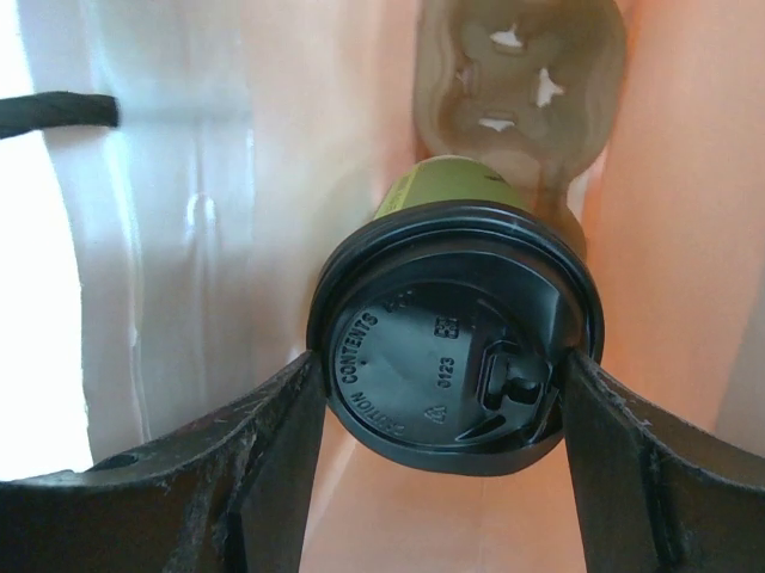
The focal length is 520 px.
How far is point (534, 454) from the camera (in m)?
0.151
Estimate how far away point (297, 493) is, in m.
0.111
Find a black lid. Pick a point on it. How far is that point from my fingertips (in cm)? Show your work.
Where the fingertips would meet: pixel (446, 361), depth ≈ 14.9 cm
Black lid: pixel (458, 303), depth ≈ 13.4 cm
Ahead = object depth - fingertip depth = 13.4 - 14.9 = -1.5 cm
Right of the fingertips ≈ 0.3 cm
Down from the fingertips ≈ -1.7 cm
Straight-line distance = √(ahead² + right² + down²) = √((-1.5)² + 0.3² + (-1.7)²) = 2.3 cm
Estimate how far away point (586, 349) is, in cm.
14.5
